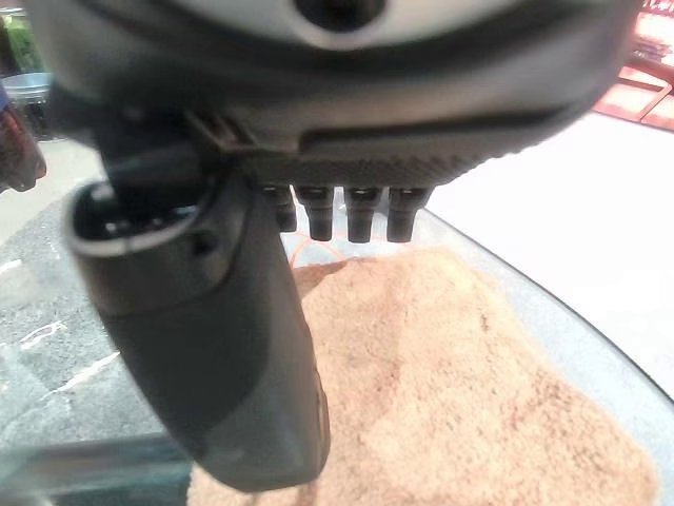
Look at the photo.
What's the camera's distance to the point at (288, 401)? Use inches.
2.6

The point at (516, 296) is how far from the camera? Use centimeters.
24.8

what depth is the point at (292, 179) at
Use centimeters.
7.3

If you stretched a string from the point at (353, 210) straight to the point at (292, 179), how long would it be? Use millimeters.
72

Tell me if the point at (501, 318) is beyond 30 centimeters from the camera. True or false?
False

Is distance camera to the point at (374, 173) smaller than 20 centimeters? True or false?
True

